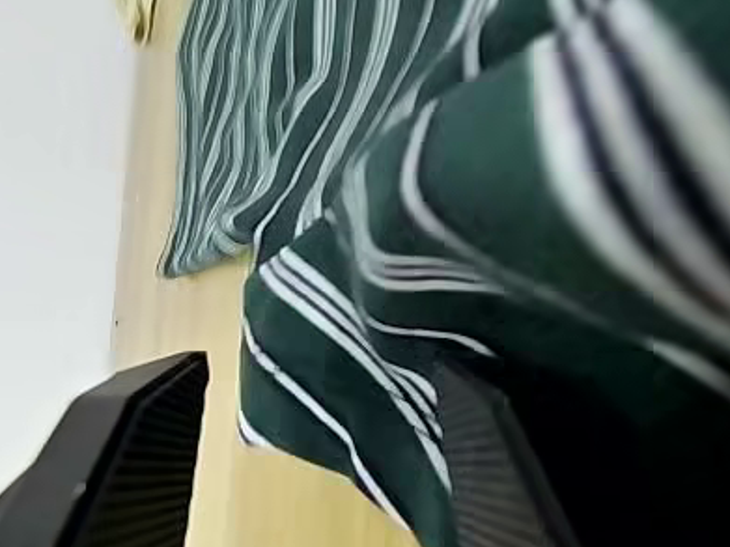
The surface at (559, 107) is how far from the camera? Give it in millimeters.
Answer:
~75mm.
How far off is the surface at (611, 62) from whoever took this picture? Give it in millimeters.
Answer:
~70mm.
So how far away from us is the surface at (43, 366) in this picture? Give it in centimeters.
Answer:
~56.5cm.
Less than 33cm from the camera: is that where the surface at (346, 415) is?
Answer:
Yes.
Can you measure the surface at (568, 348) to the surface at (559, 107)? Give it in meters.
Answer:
~0.032m.
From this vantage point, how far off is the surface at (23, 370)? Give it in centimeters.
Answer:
~55.3cm.
